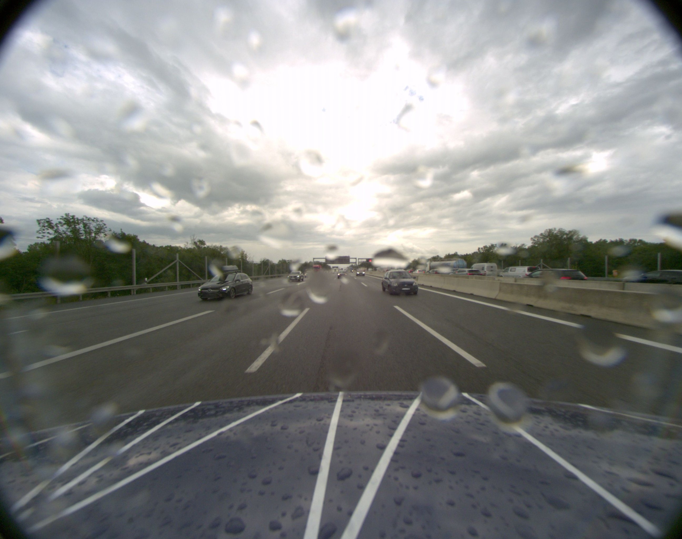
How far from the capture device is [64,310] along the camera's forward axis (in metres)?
12.4

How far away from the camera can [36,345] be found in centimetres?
596

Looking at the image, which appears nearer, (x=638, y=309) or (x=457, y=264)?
(x=638, y=309)

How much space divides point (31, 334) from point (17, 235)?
119ft

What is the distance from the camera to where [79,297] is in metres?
17.9

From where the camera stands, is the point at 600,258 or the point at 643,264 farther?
the point at 600,258

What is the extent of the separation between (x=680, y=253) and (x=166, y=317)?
271 ft

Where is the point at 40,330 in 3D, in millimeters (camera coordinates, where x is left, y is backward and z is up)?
(9620, -7632, -1870)

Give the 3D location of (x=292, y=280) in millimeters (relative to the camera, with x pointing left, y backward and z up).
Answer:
(7200, -34402, -1152)

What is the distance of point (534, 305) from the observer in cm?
863

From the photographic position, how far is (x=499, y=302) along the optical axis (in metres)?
10.5

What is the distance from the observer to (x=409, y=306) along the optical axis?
404 inches

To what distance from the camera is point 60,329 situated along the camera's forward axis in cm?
767

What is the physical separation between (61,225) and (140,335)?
6798 centimetres

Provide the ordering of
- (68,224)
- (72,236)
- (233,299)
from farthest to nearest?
(72,236) → (68,224) → (233,299)

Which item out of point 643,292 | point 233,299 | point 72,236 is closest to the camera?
point 643,292

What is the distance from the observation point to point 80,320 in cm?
914

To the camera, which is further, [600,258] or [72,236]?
[600,258]

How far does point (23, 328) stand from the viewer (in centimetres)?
804

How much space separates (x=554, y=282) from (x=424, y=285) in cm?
865

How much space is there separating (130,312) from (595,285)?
2106cm

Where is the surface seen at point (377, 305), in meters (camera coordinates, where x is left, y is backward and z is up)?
(-1.57, -10.56, -1.47)

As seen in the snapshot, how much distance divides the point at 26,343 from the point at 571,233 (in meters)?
106
